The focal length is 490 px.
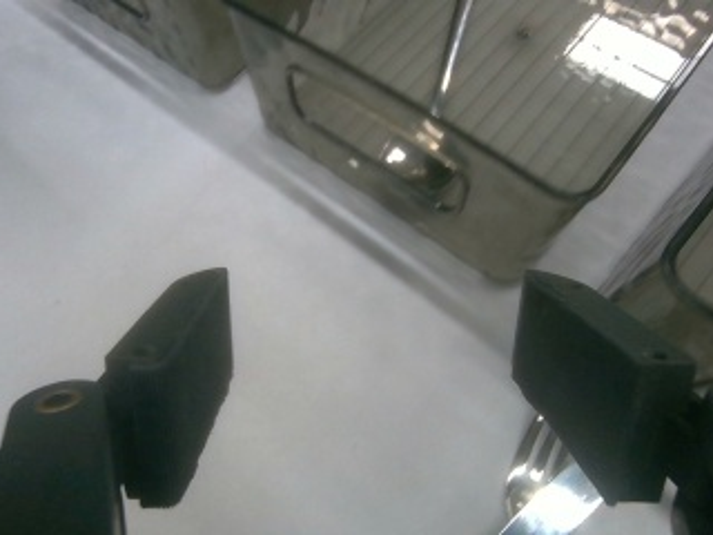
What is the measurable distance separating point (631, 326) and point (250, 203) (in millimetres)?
185

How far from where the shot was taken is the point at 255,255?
0.724ft

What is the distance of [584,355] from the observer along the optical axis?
0.260ft

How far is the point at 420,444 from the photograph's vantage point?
0.616ft

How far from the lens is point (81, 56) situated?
27.2 cm

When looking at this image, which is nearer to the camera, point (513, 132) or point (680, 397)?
point (680, 397)

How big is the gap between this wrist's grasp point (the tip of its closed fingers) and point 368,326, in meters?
0.096

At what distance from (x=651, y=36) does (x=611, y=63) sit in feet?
0.097

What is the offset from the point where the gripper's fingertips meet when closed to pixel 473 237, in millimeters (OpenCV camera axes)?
(43, -18, 78)

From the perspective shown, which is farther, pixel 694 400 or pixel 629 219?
pixel 629 219

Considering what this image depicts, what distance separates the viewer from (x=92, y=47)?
0.274m

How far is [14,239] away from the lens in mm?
226

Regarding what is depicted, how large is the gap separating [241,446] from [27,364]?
103 millimetres

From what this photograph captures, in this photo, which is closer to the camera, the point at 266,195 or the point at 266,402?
the point at 266,402

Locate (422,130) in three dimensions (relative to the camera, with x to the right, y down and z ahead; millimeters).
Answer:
(21, -45, 160)

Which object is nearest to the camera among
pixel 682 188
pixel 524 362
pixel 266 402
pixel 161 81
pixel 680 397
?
pixel 680 397

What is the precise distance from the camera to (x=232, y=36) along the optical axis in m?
0.238

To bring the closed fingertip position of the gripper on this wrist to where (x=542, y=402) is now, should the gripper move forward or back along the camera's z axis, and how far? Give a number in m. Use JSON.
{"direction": "back", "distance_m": 0.021}

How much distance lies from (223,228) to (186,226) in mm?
19

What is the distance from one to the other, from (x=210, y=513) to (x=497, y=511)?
0.350 ft

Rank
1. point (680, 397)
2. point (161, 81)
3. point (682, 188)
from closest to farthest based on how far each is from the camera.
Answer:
point (680, 397), point (682, 188), point (161, 81)

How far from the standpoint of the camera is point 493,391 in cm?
19.5

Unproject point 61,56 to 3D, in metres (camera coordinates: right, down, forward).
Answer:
(-0.173, -0.124, 0.272)

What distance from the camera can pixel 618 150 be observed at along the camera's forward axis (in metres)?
0.236

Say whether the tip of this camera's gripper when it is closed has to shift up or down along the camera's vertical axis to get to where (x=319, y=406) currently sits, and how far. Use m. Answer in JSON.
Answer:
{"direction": "down", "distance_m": 0.049}

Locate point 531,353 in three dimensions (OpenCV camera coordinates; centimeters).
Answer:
(3.3, 1.6, 9.5)

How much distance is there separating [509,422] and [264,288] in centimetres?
11.5
